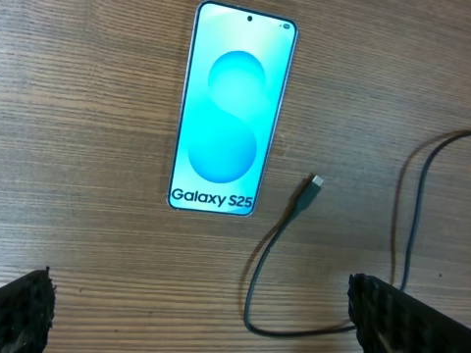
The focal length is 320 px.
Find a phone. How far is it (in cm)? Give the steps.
Position in the image: (242, 38)
Edge pixels: (182, 102), (275, 121)
Size in the image = √((275 - 182)² + (121 - 102)²) = 95 px
Physical size ≈ 6.9 cm
Distance = focal length · physical size / size in the image = 320 · 6.9 / 95 = 23.2 cm
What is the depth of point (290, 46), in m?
0.218
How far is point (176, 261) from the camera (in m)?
0.269
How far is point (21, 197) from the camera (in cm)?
22.9
